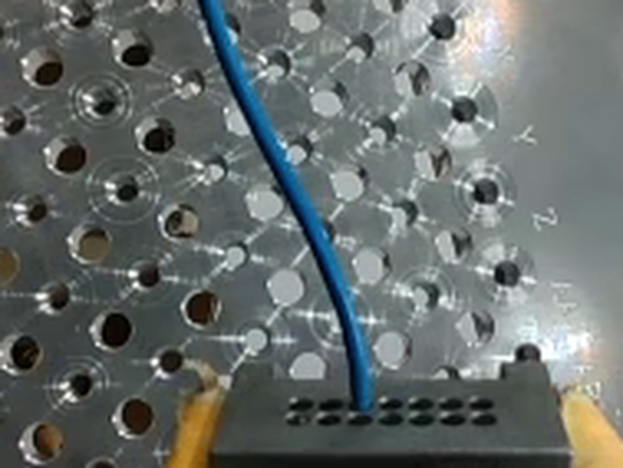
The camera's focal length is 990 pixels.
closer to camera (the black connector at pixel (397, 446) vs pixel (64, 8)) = black connector at pixel (397, 446)
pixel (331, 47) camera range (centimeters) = 23.2
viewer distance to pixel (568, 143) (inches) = 9.2
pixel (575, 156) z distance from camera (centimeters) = 23.4
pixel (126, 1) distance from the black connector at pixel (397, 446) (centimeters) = 15.6
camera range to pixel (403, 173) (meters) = 0.231
